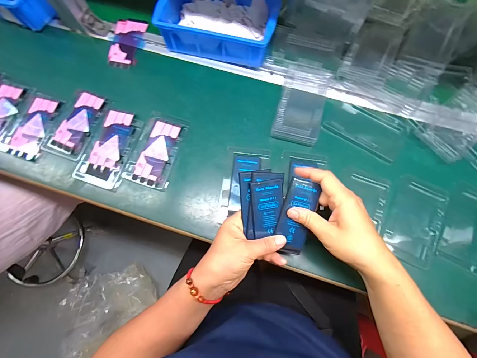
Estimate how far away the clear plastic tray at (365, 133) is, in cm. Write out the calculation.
Endpoints: (326, 112), (399, 152)
Actual size ≈ 13.8 cm
Size in pixels = √((399 − 326)² + (152 − 112)²) = 83 px
Focal length ≈ 250 px
Depth = focal length × actual size / size in pixels = 250 × 13.8 / 83 = 41.6 cm
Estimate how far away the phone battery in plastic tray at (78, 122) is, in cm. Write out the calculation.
Endpoints: (90, 93), (59, 155)
Actual size ≈ 12.0 cm
Size in pixels = √((90 − 59)² + (155 − 93)²) = 69 px
Depth = focal length × actual size / size in pixels = 250 × 12.0 / 69 = 43.5 cm
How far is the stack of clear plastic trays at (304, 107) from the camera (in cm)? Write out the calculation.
Endpoints: (309, 69), (292, 142)
Actual size ≈ 12.7 cm
Size in pixels = √((309 − 292)² + (142 − 69)²) = 75 px
Depth = focal length × actual size / size in pixels = 250 × 12.7 / 75 = 42.3 cm
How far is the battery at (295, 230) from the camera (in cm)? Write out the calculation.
Endpoints: (308, 179), (284, 252)
Actual size ≈ 10.2 cm
Size in pixels = √((308 − 284)² + (252 − 179)²) = 77 px
Depth = focal length × actual size / size in pixels = 250 × 10.2 / 77 = 33.1 cm
